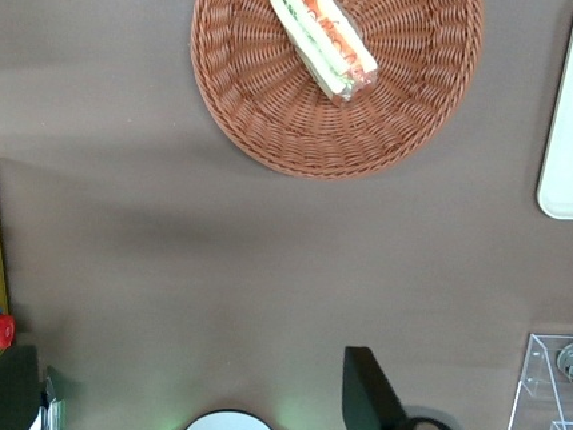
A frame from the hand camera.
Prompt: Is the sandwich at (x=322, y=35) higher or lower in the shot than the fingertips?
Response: higher

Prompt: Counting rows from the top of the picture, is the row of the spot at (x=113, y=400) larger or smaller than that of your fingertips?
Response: larger

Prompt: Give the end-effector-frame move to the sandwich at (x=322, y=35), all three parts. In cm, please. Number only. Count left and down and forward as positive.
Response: -10, -14, +35

